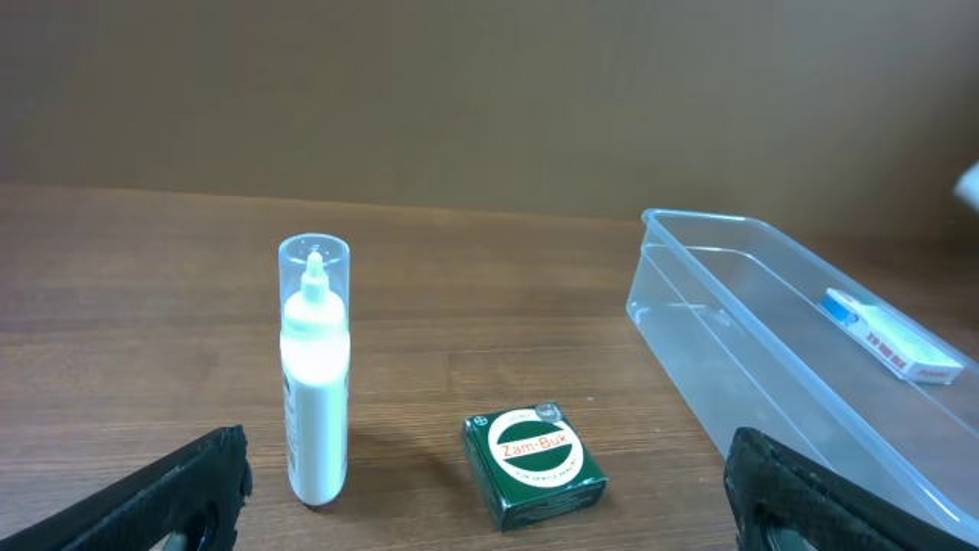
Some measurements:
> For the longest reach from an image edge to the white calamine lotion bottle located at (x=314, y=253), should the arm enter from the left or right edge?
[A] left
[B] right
[B] right
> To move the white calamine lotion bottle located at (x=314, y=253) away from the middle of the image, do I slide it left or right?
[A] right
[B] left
[B] left
